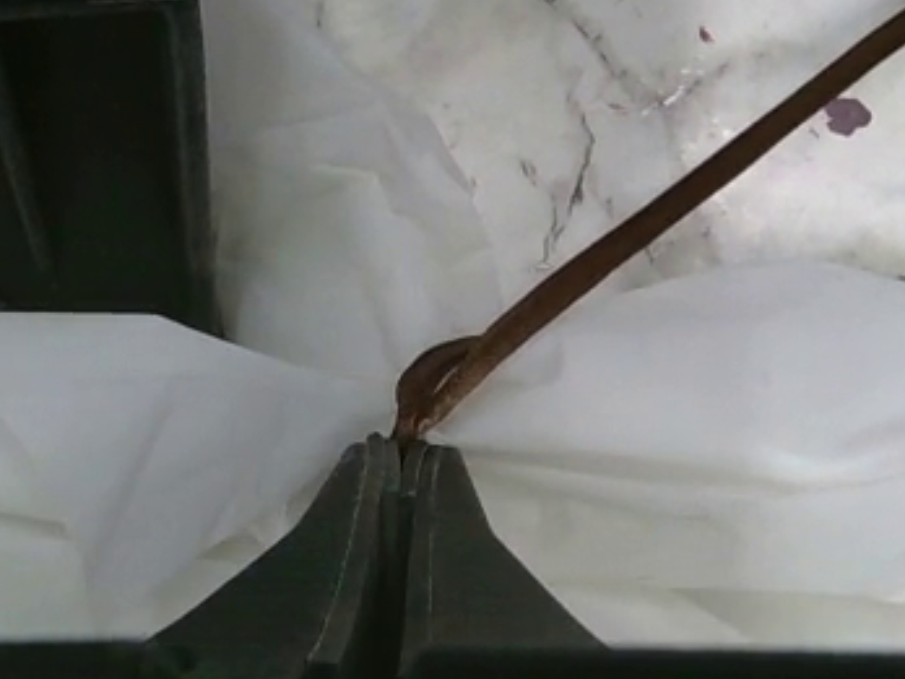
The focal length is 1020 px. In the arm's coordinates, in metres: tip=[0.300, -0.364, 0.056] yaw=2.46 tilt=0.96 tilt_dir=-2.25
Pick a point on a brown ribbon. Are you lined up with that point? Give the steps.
Brown ribbon: at (448, 370)
Where the gripper would land, going straight down: (416, 463)
Offset right in the picture ~ 0.006 m
Offset up in the picture ~ 0.015 m
Picture right, in the arm's axes = (cos(yaw), sin(yaw)) = (cos(2.46), sin(2.46)) = (-0.777, 0.630)
Picture up, in the arm's axes = (-sin(yaw), cos(yaw)) = (-0.630, -0.777)
Move = offset right * picture right + offset up * picture up = 0.006 * (-0.777, 0.630) + 0.015 * (-0.630, -0.777) = (-0.014, -0.008) m
Goal = tip + move = (0.300, -0.364) + (-0.014, -0.008) = (0.286, -0.372) m
Length of the move = sqrt((-0.014)**2 + (-0.008)**2) = 0.016 m
Lined up (within 0.02 m)? 0.016 < 0.02, so yes
